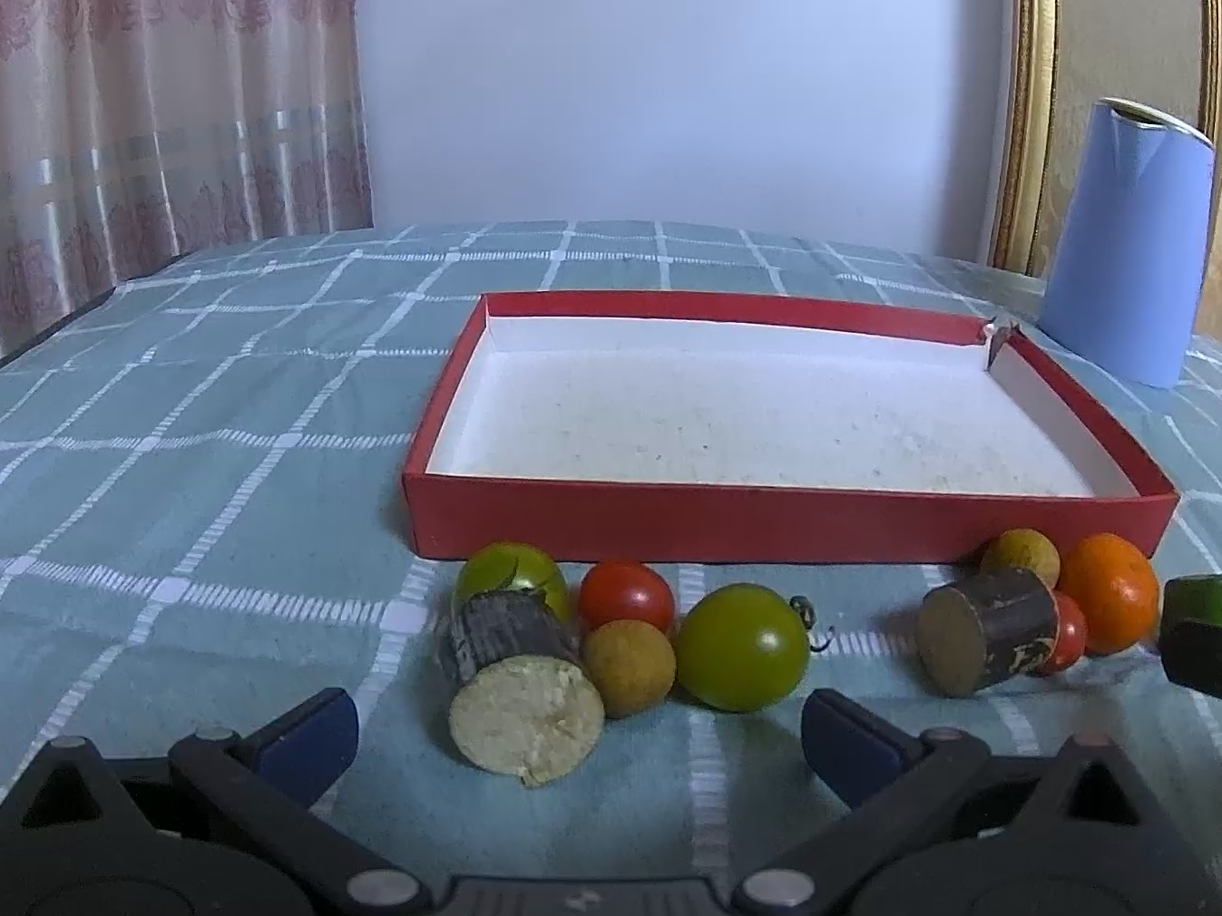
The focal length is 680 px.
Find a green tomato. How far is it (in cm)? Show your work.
Position in the image: (738, 646)
Endpoints: (675, 647), (808, 647)
Apparent size = 808 − 675 = 133 px
Actual size ≈ 3.5 cm
Depth = focal length × actual size / apparent size = 680 × 3.5 / 133 = 17.9 cm
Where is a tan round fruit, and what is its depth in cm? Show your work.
Position in the image: (628, 658)
Endpoints: (612, 621), (651, 706)
Apparent size = √((651 − 612)² + (706 − 621)²) = 94 px
Actual size ≈ 2.4 cm
Depth = focal length × actual size / apparent size = 680 × 2.4 / 94 = 17.4 cm
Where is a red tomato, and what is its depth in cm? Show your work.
Position in the image: (612, 589)
Endpoints: (579, 594), (672, 597)
Apparent size = √((672 − 579)² + (597 − 594)²) = 93 px
Actual size ≈ 2.6 cm
Depth = focal length × actual size / apparent size = 680 × 2.6 / 93 = 19.0 cm
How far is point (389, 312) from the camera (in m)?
0.43
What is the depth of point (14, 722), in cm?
14.7
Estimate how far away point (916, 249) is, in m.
1.00
